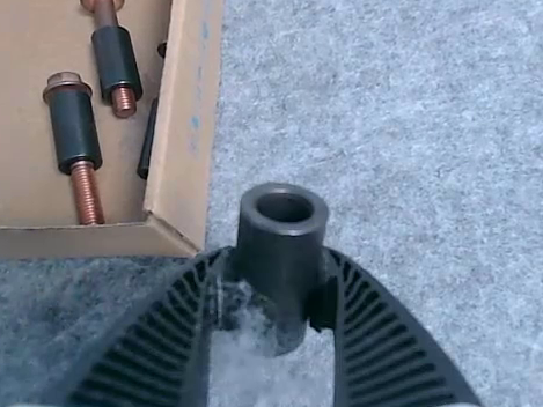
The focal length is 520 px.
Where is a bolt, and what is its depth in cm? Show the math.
Pixel: (68, 93)
Edges: (56, 151), (98, 145)
Span in pixels = √((98 − 56)² + (151 − 145)²) = 42 px
Actual span ≈ 1.7 cm
Distance from the camera = focal length × actual span ÷ span in pixels = 520 × 1.7 ÷ 42 = 21.0 cm
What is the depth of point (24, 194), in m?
0.231
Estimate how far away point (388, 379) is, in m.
0.086
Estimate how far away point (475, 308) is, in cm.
19.3
